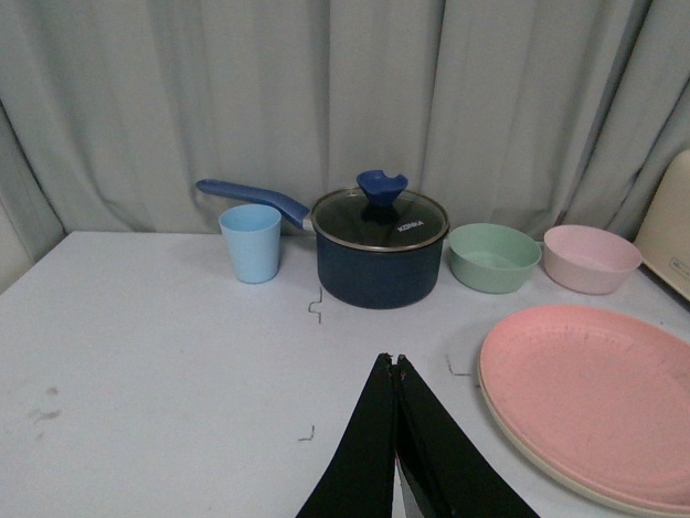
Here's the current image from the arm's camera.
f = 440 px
Q1. depth of the spot at (x=219, y=432)
Measure in mm. A rough figure will do. Answer in a sentence.
A1. The spot at (x=219, y=432) has a depth from the camera of 383 millimeters.

Q2. For this image, determine the depth of the spot at (x=547, y=286). Measure in mm. A rough figure will do. Answer in a sentence.
A2. In camera coordinates, the spot at (x=547, y=286) has a depth of 582 millimeters.

Q3. What's the distance to the spot at (x=478, y=275) from the camera position? Measure in mm. A rough figure will do. Answer in a sentence.
A3. As far as I can tell, the spot at (x=478, y=275) is 552 millimeters from the camera.

Q4. Depth of the spot at (x=199, y=254) from the viewer? Measure in mm. A rough figure will do. Answer in a sentence.
A4. The spot at (x=199, y=254) is at a depth of 633 millimeters.

